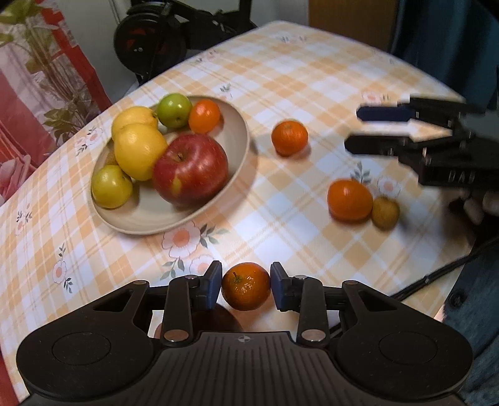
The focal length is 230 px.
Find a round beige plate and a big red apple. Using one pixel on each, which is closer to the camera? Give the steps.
Round beige plate: at (146, 215), depth ≈ 22.8 cm
Big red apple: at (191, 171), depth ≈ 17.5 cm
Comparison: 17.5 < 22.8
Answer: big red apple
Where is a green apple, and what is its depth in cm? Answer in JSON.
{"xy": [174, 107], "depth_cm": 25.0}
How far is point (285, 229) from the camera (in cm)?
20.5
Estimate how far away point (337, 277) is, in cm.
17.8
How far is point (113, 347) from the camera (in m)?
0.05
